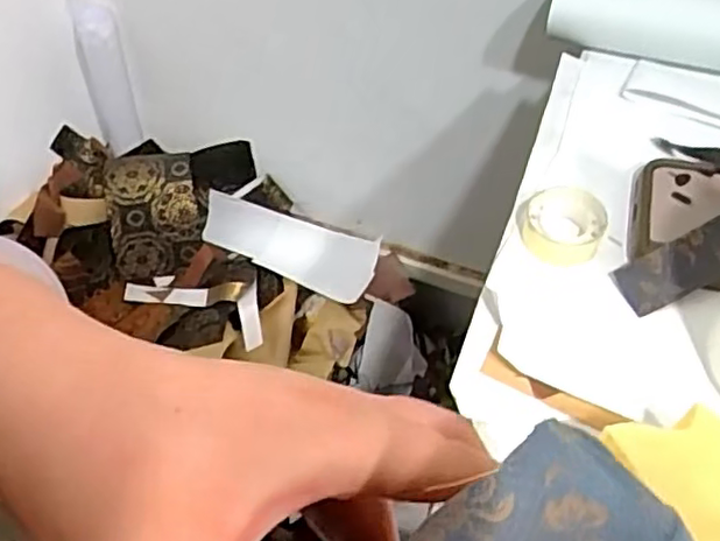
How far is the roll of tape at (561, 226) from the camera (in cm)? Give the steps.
Endpoints: (516, 224), (608, 224)
Physical span ≈ 4.8 cm
Span in the image = 608 − 516 = 92 px
Focal length ≈ 740 px
Distance = focal length × physical span / span in the image = 740 × 4.8 / 92 = 38.6 cm
